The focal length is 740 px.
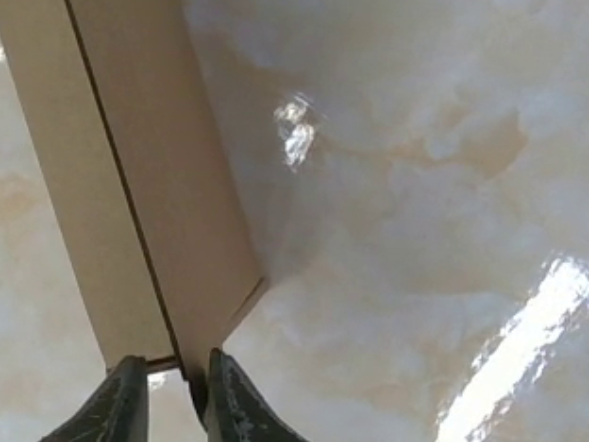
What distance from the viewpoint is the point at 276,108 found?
238 mm

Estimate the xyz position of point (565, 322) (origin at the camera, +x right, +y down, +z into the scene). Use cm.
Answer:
(8.1, 3.1, 23.3)

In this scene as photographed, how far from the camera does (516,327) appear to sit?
0.23 m

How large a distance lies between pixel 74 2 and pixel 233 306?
0.09m

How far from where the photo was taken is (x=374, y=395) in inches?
9.58

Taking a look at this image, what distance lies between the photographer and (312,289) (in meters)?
0.24

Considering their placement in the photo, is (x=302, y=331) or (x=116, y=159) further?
(x=302, y=331)

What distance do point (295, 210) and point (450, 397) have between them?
0.08 meters

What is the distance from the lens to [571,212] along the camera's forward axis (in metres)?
0.23

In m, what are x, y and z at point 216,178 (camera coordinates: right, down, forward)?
(-0.024, -0.013, 0.222)

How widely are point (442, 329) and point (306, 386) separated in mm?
47

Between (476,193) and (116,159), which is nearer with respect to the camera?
(116,159)

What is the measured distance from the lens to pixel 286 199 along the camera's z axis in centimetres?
24.1

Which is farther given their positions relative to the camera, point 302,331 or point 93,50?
point 302,331

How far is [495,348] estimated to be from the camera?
0.24 metres

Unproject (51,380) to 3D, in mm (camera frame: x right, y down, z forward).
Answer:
(-88, 58, 258)

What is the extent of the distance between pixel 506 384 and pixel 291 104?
11.0 cm

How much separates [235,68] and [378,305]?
88 mm

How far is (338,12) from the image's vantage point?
23.3 centimetres

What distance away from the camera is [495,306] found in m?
0.24

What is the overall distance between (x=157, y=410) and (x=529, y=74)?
161 millimetres
